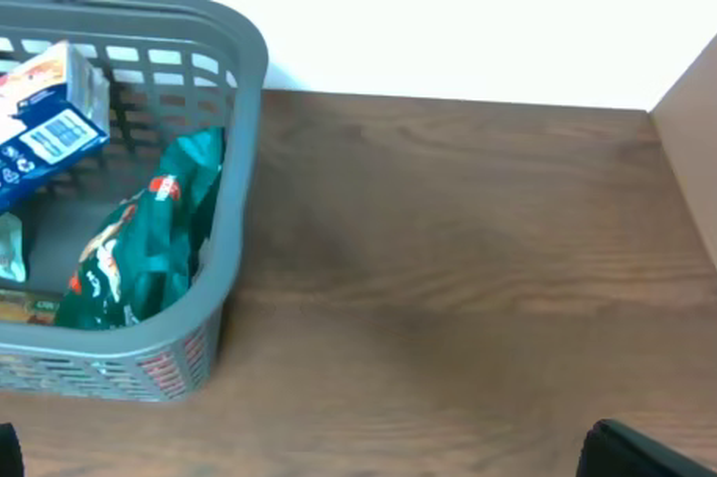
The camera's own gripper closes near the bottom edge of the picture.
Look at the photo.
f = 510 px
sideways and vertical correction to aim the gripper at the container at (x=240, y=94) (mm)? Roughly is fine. left by 48 and up by 42
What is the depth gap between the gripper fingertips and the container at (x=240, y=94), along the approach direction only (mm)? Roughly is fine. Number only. 303
